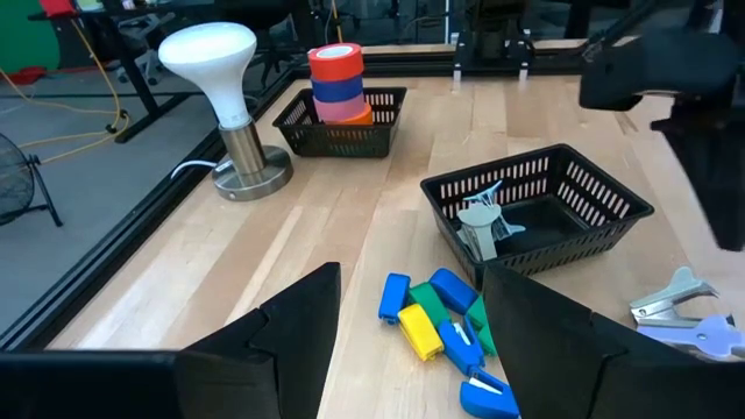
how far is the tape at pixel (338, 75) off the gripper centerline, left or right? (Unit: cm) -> Left 5.5 centimeters.
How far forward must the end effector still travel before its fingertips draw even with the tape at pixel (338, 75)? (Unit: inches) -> About 14.5 inches.
